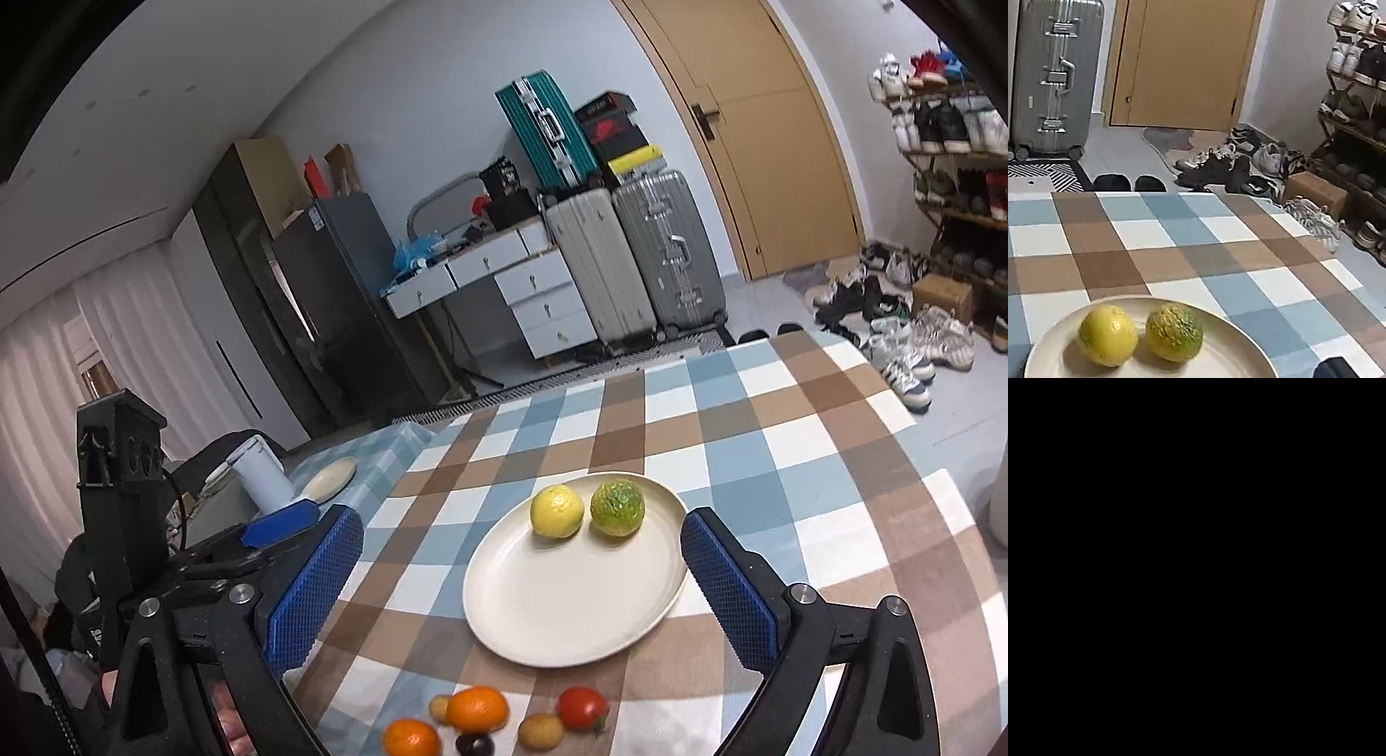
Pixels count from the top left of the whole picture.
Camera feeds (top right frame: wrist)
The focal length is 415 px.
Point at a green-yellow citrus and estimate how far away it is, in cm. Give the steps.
Position in the image: (1174, 332)
Endpoints: (1168, 362), (1180, 303)
Apparent size = sqrt((1180 - 1168)^2 + (362 - 303)^2) = 60 px
Physical size ≈ 5.0 cm
Depth = focal length * physical size / apparent size = 415 * 5.0 / 60 = 34.6 cm
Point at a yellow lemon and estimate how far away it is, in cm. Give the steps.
Position in the image: (1108, 336)
Endpoints: (1084, 316), (1130, 357)
Apparent size = sqrt((1130 - 1084)^2 + (357 - 316)^2) = 62 px
Physical size ≈ 4.8 cm
Depth = focal length * physical size / apparent size = 415 * 4.8 / 62 = 32.1 cm
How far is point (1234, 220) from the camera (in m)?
0.606
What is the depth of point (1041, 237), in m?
0.487
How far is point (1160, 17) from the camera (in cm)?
222.2
